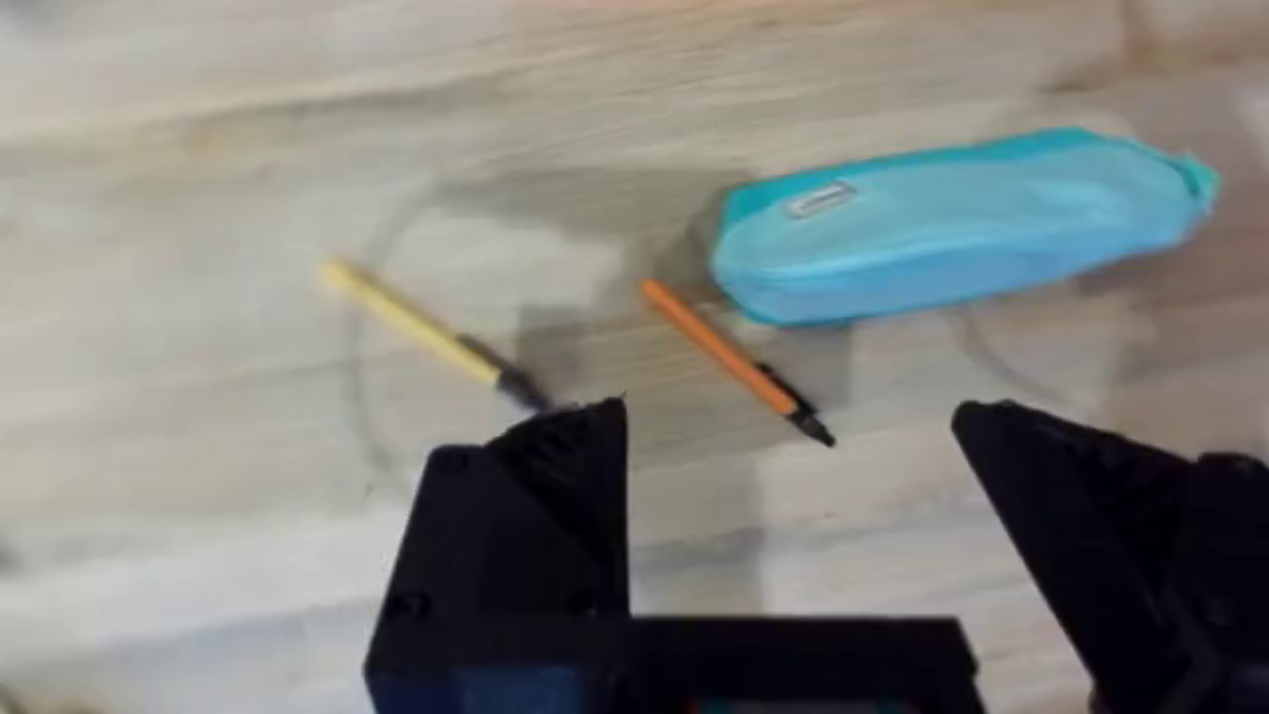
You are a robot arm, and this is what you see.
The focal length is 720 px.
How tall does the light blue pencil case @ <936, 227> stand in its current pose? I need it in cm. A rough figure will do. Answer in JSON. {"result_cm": 10}
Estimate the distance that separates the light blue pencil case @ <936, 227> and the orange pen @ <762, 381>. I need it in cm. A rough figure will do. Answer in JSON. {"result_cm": 13}
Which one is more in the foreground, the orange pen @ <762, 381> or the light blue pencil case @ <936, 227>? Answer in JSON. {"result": "light blue pencil case"}
